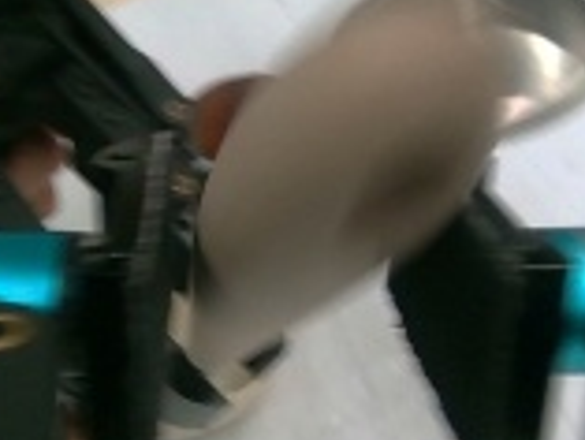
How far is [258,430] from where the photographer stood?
0.308m

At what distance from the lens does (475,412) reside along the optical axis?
87mm

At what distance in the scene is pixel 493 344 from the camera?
81mm

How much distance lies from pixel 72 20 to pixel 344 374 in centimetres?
17.2

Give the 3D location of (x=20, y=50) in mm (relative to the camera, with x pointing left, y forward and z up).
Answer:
(70, 200, 44)

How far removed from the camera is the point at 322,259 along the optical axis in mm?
88

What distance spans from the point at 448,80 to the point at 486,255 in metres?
0.017

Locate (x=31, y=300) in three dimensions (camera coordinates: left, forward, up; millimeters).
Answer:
(24, 72, -7)

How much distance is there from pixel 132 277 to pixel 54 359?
14mm

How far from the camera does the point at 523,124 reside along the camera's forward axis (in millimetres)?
369

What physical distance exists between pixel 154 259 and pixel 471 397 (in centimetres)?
3.6

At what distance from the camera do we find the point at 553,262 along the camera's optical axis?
0.257ft

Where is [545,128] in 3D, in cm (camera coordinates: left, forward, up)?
(-11.0, 36.8, 4.1)

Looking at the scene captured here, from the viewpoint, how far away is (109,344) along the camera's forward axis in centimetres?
7.7

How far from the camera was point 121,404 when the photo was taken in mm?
78

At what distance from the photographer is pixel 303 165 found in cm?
8.4
